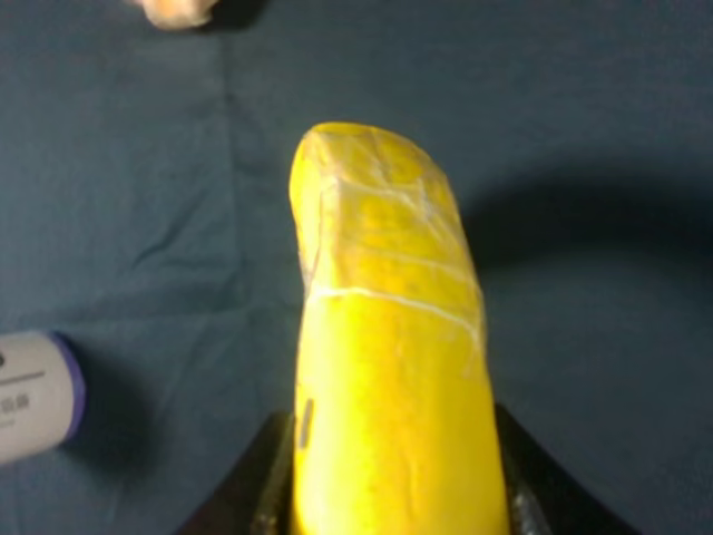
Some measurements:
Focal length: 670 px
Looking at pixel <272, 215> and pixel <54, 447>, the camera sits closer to pixel <272, 215>.
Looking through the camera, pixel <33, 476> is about 39.2 centimetres away.
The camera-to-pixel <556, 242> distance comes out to 24.3 centimetres.
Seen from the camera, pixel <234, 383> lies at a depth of 31.0 centimetres.
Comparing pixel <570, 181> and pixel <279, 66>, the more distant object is pixel <279, 66>.
